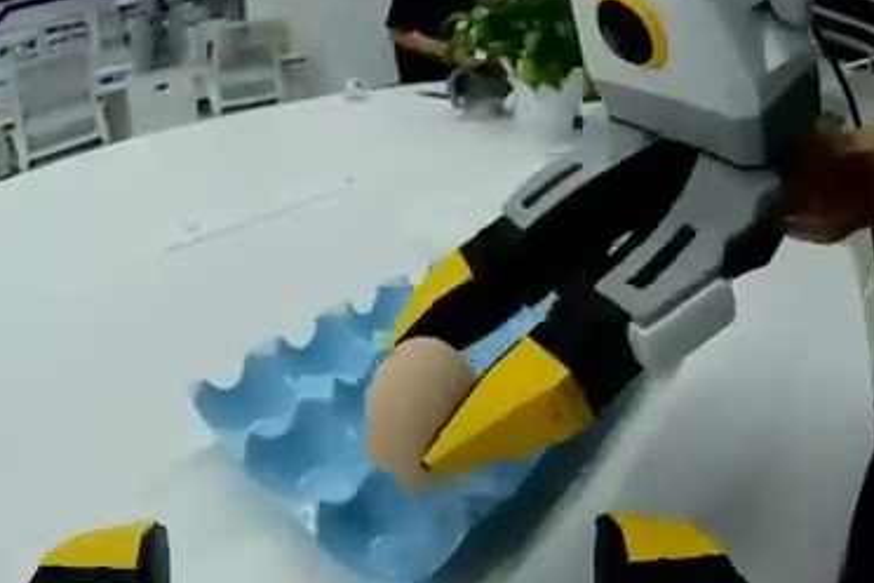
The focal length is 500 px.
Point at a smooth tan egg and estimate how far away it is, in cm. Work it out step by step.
Location: (421, 379)
Endpoints: (383, 470), (441, 341)
Apparent size = √((441 - 383)² + (470 - 341)²) = 141 px
Actual size ≈ 4.6 cm
Distance = focal length · actual size / apparent size = 500 · 4.6 / 141 = 16.3 cm
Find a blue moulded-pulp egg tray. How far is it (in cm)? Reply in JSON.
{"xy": [287, 419], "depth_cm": 22.0}
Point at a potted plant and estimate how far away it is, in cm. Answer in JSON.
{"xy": [522, 27], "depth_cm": 76.2}
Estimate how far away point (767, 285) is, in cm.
36.8
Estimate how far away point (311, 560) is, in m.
0.186
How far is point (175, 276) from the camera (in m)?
0.403
